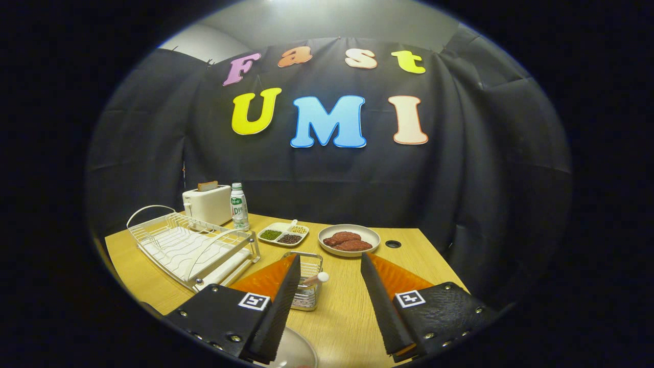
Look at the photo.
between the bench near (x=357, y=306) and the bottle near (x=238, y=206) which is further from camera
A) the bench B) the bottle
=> B)
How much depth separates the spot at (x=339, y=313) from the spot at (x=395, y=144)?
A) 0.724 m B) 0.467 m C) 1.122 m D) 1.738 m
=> B)
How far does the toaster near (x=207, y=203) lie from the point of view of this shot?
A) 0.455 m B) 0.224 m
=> A)
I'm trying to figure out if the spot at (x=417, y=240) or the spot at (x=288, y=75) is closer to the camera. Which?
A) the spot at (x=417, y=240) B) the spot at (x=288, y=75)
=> A)
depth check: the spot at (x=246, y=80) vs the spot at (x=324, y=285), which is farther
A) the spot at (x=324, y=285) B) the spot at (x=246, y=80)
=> B)
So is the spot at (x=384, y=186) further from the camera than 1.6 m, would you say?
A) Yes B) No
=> B)
